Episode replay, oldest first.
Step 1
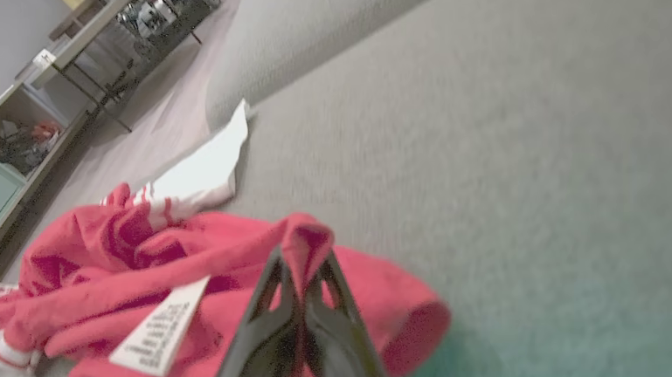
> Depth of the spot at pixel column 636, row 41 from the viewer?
17.2 centimetres
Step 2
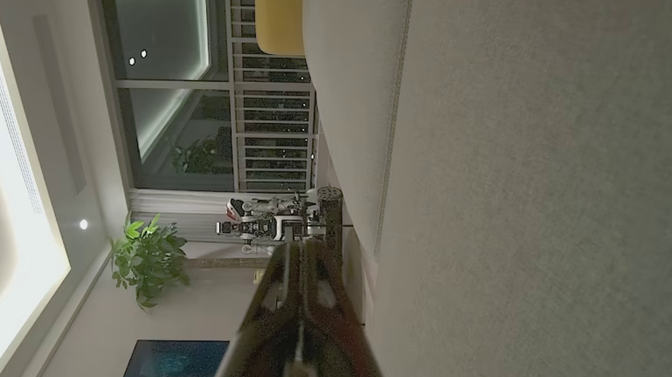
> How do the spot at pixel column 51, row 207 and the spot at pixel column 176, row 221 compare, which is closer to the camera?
the spot at pixel column 51, row 207
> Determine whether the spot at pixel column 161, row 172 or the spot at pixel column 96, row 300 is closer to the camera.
the spot at pixel column 96, row 300
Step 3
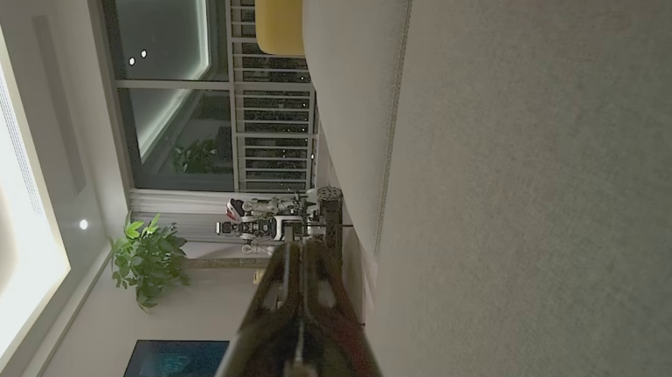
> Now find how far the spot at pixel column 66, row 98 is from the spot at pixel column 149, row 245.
146.9 centimetres
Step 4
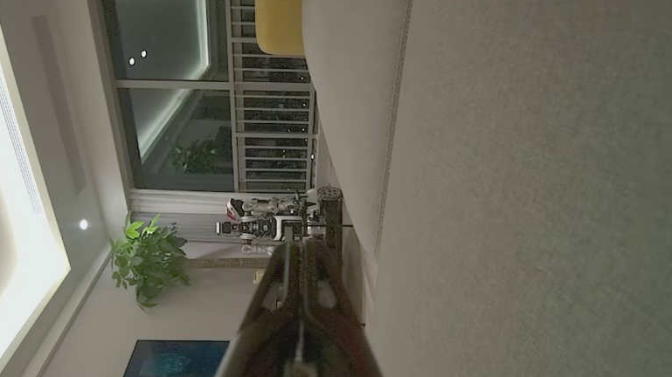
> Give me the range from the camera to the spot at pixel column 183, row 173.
443.8 centimetres
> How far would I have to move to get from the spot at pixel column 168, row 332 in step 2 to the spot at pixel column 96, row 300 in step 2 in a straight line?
82.4 centimetres
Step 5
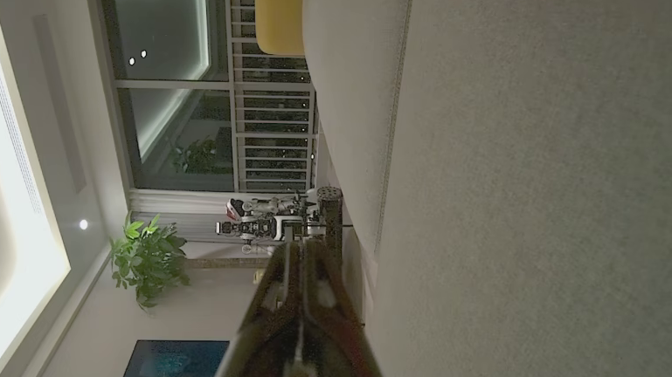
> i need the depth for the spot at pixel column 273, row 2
279.5 centimetres
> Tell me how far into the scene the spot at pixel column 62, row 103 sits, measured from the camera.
351.2 centimetres
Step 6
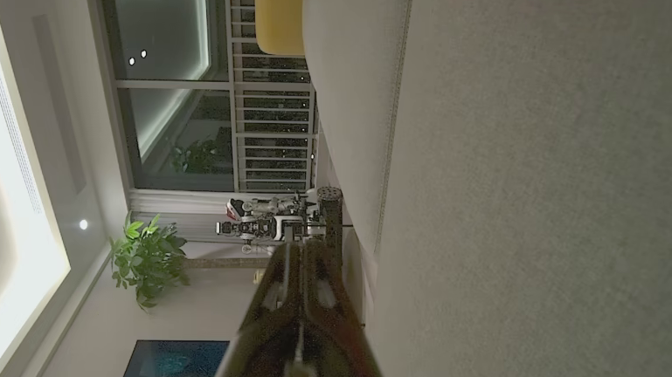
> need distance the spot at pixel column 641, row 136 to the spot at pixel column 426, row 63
19.9 centimetres
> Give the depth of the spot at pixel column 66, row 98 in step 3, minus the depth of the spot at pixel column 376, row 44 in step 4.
289.8 centimetres
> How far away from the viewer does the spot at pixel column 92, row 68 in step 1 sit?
285.1 centimetres
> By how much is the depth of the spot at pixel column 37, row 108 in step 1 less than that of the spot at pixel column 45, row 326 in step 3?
78.3 centimetres
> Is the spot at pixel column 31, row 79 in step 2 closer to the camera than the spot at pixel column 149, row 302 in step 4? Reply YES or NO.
YES
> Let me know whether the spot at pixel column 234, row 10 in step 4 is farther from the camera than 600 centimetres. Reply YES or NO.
NO
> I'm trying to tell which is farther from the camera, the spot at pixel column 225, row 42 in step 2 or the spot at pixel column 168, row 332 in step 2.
the spot at pixel column 225, row 42 in step 2
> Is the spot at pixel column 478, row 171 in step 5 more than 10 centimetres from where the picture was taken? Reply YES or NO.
YES
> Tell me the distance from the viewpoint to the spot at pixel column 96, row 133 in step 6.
382.1 centimetres
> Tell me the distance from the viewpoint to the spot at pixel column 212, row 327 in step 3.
337.9 centimetres
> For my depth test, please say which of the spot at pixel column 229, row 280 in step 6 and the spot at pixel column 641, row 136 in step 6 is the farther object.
the spot at pixel column 229, row 280 in step 6
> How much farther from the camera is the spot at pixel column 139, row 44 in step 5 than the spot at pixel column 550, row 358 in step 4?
375.4 centimetres
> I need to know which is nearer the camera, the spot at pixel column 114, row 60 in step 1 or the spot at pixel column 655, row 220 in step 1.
the spot at pixel column 655, row 220 in step 1
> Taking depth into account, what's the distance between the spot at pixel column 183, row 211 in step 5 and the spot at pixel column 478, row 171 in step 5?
443.6 centimetres
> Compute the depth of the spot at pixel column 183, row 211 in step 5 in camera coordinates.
435.8 centimetres
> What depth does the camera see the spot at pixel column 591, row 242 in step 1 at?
13.4 centimetres
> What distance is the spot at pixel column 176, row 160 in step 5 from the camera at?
438.1 centimetres
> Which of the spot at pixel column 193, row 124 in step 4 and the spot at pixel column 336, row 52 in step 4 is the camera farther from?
the spot at pixel column 193, row 124 in step 4
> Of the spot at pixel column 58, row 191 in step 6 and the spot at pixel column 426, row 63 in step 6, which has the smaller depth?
the spot at pixel column 426, row 63 in step 6
